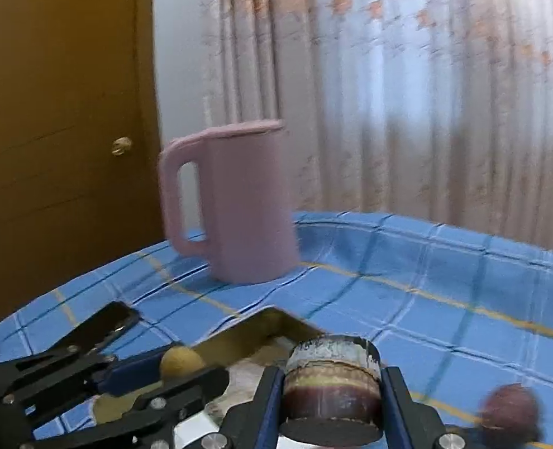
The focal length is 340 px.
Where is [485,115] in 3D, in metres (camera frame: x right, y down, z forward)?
(0.819, -0.490, 1.171)

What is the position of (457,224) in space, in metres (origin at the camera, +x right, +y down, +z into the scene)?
(0.761, -0.023, 1.318)

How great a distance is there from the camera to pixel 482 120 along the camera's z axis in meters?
1.173

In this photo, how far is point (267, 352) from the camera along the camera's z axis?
1.043 ft

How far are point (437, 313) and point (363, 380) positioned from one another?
11.75 inches

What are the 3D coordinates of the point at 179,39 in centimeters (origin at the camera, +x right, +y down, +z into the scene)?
(-32.0, -58.8, 93.9)

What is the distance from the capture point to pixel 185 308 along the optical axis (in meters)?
0.417

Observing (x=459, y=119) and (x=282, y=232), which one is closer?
(x=282, y=232)

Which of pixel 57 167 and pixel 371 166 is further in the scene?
pixel 371 166

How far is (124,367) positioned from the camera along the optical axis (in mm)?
150

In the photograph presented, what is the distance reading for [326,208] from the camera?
117.6cm

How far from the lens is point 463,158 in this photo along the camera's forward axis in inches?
48.99

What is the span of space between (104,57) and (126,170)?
395 mm

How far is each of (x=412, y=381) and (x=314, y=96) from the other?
968 mm

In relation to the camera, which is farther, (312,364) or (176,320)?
(176,320)

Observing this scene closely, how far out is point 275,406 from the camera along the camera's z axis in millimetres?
90

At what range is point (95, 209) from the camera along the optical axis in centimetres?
101.9

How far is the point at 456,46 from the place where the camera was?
1111 millimetres

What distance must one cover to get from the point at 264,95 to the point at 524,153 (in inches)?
48.33

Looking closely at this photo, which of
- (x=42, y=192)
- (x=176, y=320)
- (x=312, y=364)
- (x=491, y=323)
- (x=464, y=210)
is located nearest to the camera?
(x=312, y=364)

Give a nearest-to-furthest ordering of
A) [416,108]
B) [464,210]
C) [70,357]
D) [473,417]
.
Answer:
1. [70,357]
2. [473,417]
3. [416,108]
4. [464,210]

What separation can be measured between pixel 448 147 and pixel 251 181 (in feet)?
3.584

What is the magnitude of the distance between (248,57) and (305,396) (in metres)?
1.016
